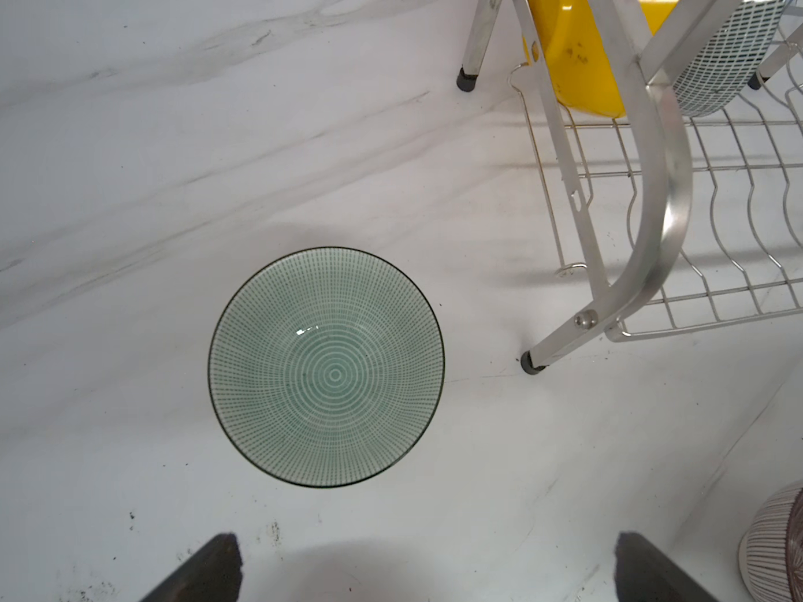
The vertical direction in the image that takes the gripper away from the dish rack located at (648,174) is down.
Carrying the dish rack located at (648,174) to the pale green bowl located at (328,362) means a horizontal move to the left in the frame.
The yellow bowl located at (579,66) is out of line with the gripper, and to fix that it must be moved in the image to the left.
With the yellow bowl located at (579,66) as reference, camera depth of the dish rack located at (648,174): closer.
Sliding the pale green bowl located at (328,362) over to the yellow bowl located at (579,66) would move it in the image in this vertical direction: up.
toward the dish rack located at (648,174), the camera-relative depth direction for the pale green bowl located at (328,362): closer
